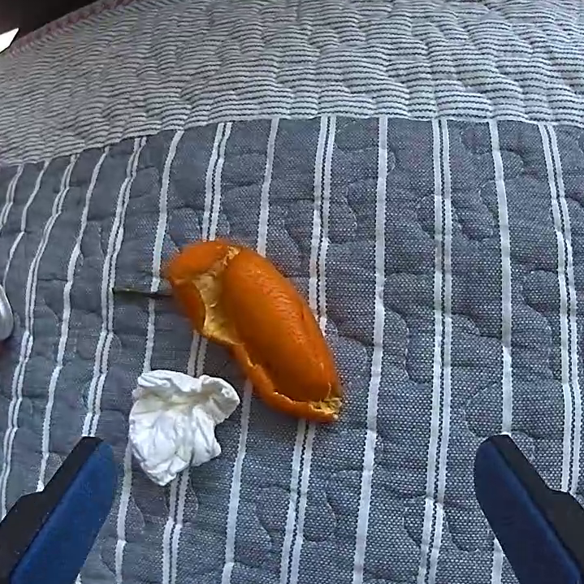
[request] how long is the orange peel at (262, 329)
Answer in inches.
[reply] 2.8 in.
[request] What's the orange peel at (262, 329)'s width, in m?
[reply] 0.030 m.
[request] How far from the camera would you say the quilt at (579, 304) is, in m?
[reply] 0.145 m.
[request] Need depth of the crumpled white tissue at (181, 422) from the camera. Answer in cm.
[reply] 15.3 cm.
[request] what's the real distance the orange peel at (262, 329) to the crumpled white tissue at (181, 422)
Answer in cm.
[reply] 3.9 cm.
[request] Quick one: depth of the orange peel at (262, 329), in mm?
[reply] 155 mm.
